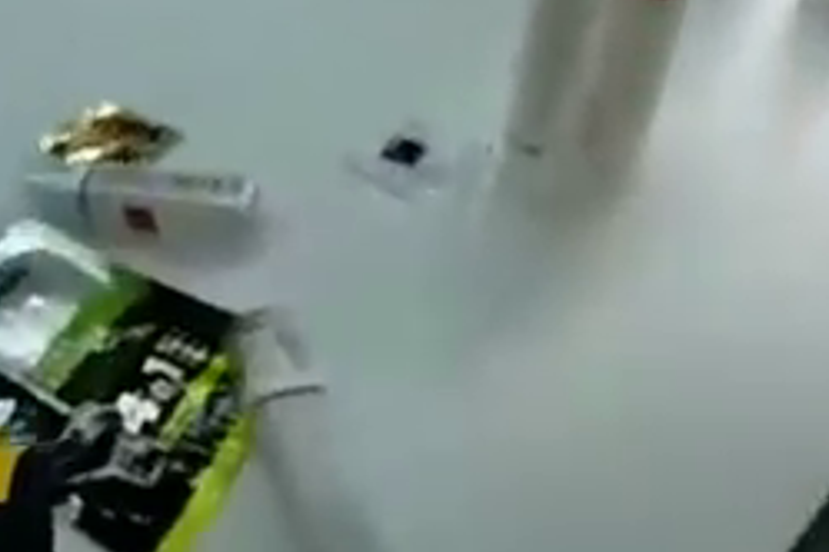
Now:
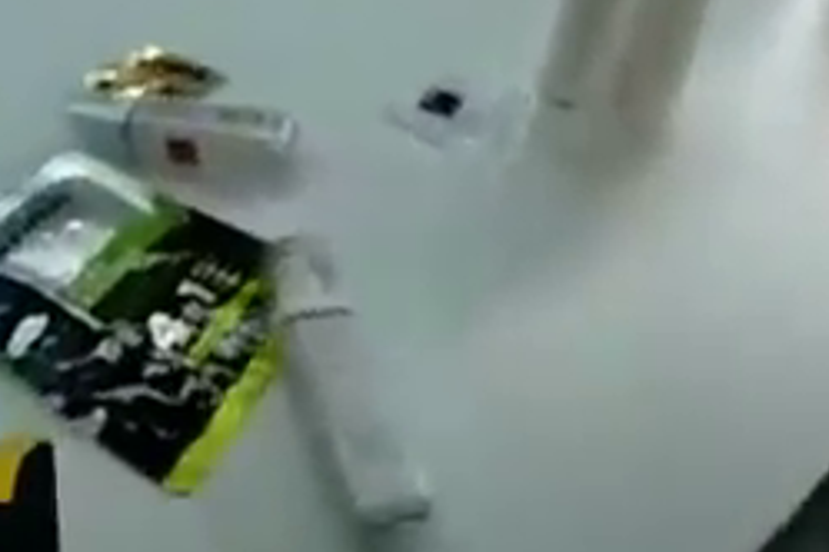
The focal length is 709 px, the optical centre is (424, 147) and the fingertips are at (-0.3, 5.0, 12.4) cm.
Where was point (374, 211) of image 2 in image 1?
[341, 271]
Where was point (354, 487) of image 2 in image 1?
out of view
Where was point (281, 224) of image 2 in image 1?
[246, 296]
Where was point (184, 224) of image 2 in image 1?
[146, 296]
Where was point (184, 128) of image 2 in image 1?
[141, 196]
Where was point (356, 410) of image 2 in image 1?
[335, 491]
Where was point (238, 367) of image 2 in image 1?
[211, 447]
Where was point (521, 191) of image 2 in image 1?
[490, 241]
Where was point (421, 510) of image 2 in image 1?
out of view
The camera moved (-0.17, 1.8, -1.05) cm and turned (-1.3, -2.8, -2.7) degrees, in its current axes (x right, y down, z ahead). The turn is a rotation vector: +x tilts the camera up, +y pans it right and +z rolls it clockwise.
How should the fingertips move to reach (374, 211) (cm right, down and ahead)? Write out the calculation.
Match in image 1: (341, 271)
Lens distortion: small
Without the rotation = (341, 271) rotated by (1.3, 2.8, 2.7) degrees = (371, 251)
Parallax in y = 251 - 211 = 40 px
Pixels from centre = 251 - 147 = 104 px
Depth = (focal length * move down - pixels from centre * move ahead) / parallax = (709 * 1.8 - 104 * (-1.05)) / 40 = (1276.2 - (-109.2)) / 40 = 1385.4 / 40 = 34.6 cm
Right of the camera = (x - centre x) * depth / focal length = (374 - 424) * 34.6 / 709 = -2.4 cm
Down from the camera = (y - centre y) * depth / focal length = (211 - 147) * 34.6 / 709 = 3.1 cm
From the fingertips = (right, down, depth) - fingertips = (-2.4, 3.1, 34.6) - (-0.3, 5.0, 12.4) = (-2.1, -1.9, 22.2) cm
Between the fingers? no
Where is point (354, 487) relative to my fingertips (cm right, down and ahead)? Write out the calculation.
Match in image 1: out of view, so can't triangulate
Depth: about 20.3 cm
Right of the camera: about -2.2 cm
Down from the camera: about 10.7 cm
From the fingertips = (right, down, depth) - fingertips = (-2.2, 10.7, 20.3) - (-0.3, 5.0, 12.4) = (-1.9, 5.7, 7.9) cm
Between the fingers? no
